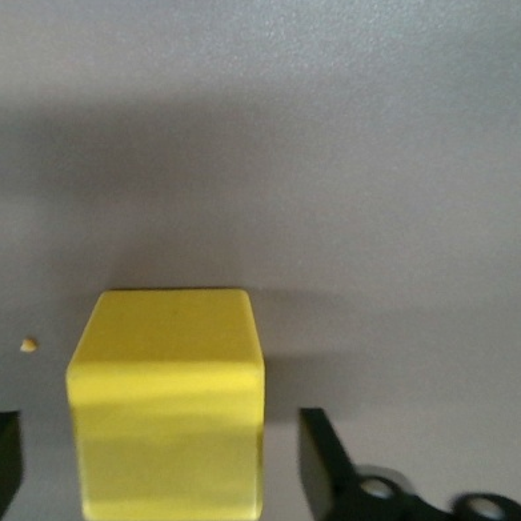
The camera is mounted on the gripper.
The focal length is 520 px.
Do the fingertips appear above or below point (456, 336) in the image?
below
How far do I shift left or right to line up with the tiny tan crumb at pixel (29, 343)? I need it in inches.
left 2 inches
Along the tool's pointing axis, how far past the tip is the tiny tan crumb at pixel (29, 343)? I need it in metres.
0.02 metres
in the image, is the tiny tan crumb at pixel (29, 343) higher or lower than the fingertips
higher
